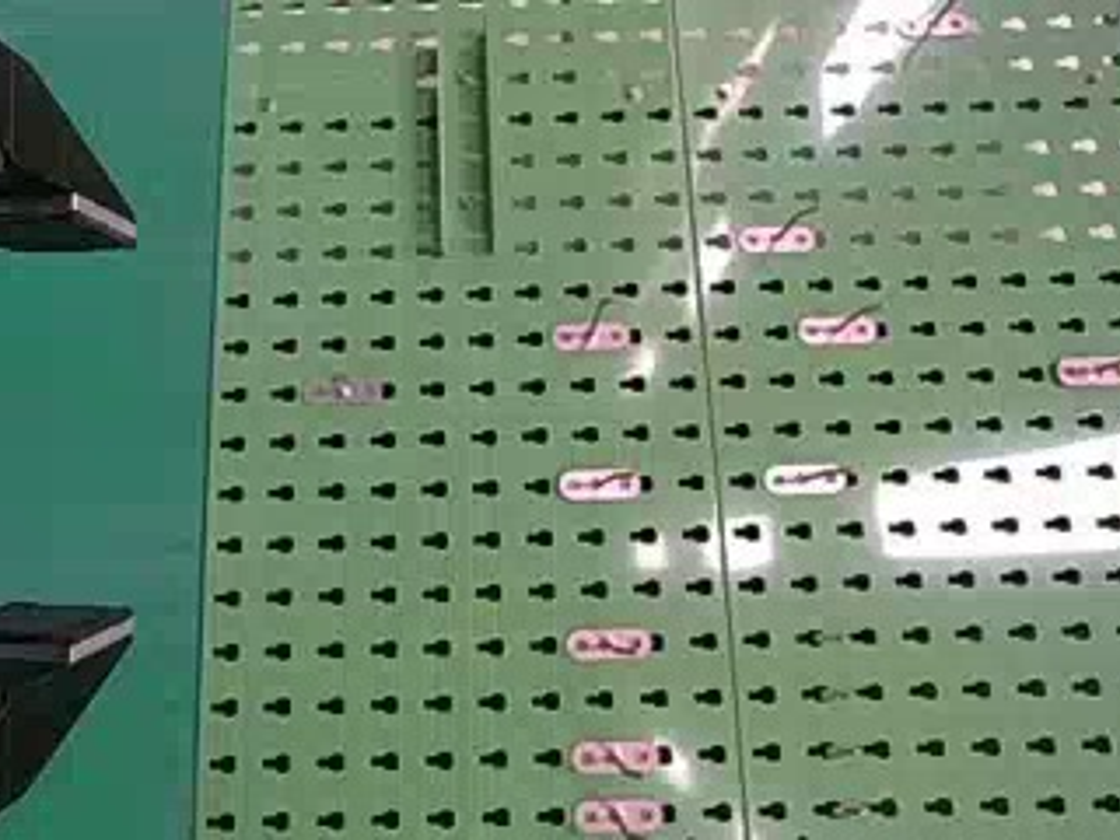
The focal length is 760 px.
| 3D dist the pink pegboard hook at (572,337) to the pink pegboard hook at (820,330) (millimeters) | 252 |
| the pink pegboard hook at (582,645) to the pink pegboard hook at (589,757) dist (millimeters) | 99 |
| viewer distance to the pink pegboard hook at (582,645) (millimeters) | 709 |
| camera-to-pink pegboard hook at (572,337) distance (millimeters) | 771 |
